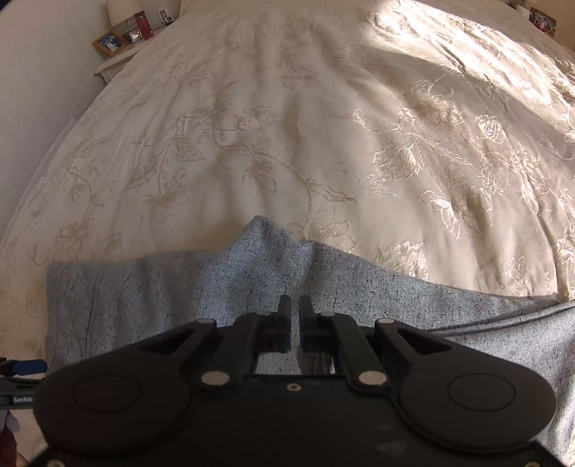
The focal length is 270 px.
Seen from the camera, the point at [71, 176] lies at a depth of 36.5 cm.
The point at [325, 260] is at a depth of 22.0 cm.
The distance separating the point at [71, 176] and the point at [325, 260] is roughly 49.6 cm.
